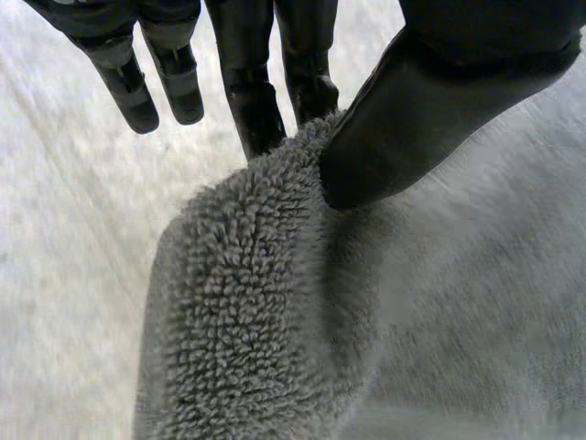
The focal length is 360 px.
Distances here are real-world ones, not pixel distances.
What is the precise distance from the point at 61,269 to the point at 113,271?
7.6cm

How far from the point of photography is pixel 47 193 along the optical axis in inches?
23.06

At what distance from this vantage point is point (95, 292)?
58.5 cm

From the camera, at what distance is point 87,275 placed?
58.5 cm

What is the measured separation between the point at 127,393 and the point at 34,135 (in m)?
0.455

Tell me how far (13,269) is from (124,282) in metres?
0.157

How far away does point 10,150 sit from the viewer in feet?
1.884

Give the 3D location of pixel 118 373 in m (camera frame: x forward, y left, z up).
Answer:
(0.570, 0.280, -0.240)

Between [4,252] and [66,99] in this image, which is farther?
[66,99]

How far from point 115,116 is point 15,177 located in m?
0.203

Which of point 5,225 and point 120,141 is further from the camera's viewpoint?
point 120,141

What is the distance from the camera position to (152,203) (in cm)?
67.7

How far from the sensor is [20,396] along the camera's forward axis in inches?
19.65

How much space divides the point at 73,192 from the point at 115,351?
0.275m

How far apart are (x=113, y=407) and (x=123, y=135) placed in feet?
1.554

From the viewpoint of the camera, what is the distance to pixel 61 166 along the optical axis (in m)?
0.609

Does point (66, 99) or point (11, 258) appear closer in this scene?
point (11, 258)

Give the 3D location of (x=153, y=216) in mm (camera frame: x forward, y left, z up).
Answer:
(671, 263, 12)

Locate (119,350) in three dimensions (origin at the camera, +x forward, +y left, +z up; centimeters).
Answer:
(58.0, 28.3, -20.7)

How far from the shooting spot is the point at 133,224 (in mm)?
647

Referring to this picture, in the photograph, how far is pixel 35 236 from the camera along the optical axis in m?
0.561
